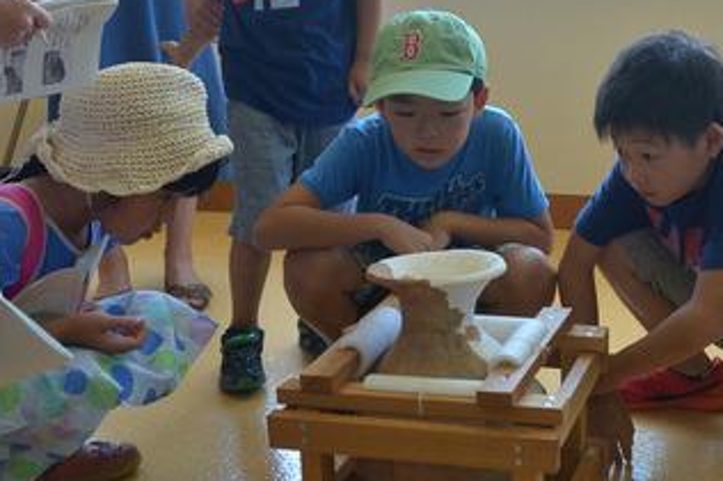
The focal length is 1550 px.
Between the wooden display stand and the boy wearing green baseball cap seen at (415, 182), which is nearer the lens? Tell me briefly.
The wooden display stand is closer.

Looking at this photo, what's the depth of the clay pot (m)? Tell me briefly.
Somewhere near 2.14 m.

distance from camera to the girl wearing white sun hat seen at (76, 223) (m)? Tell me briefly.
Estimated at 2.25 m.

